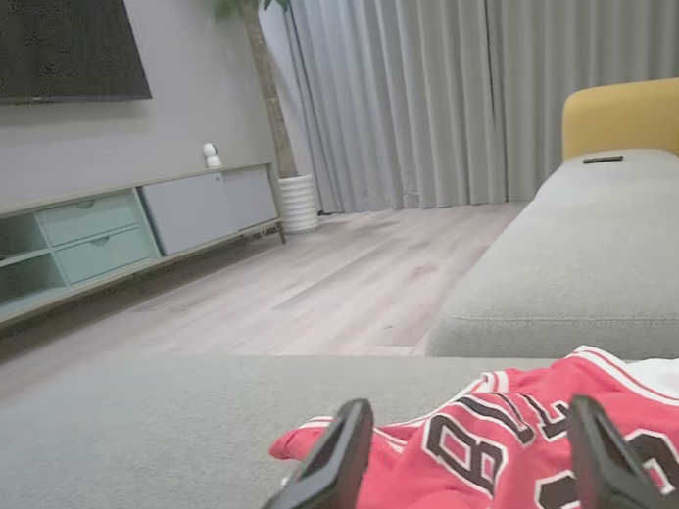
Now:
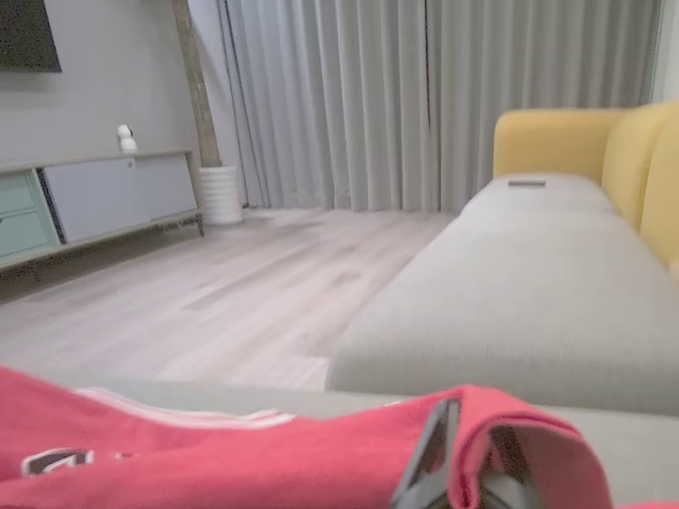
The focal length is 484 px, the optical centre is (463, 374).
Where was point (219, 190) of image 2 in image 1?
[297, 198]
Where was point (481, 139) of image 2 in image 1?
[547, 127]
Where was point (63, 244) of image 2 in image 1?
[163, 256]
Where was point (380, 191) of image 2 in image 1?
[448, 188]
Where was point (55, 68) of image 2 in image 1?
[146, 94]
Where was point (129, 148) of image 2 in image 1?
[215, 164]
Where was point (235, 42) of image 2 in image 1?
[303, 56]
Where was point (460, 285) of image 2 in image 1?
[556, 253]
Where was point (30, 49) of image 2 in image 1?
[124, 78]
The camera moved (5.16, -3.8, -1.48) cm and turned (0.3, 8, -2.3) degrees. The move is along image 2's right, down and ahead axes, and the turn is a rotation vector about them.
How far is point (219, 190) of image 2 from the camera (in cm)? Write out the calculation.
In image 1: (297, 198)
Lens distortion: small
With the camera's turn undone = (297, 198) rotated by (-0.3, -8, 2.3) degrees = (225, 182)
Parallax in y = 182 - 190 = -8 px, too small to triangulate
Estimated depth ~ 310.4 cm
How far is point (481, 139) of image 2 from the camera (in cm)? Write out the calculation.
In image 1: (547, 127)
Lens distortion: small
With the camera's turn undone = (547, 127) rotated by (-0.3, -8, 2.3) degrees = (488, 136)
Parallax in x = 488 - 481 = 7 px, too small to triangulate
Estimated depth ~ 346.0 cm
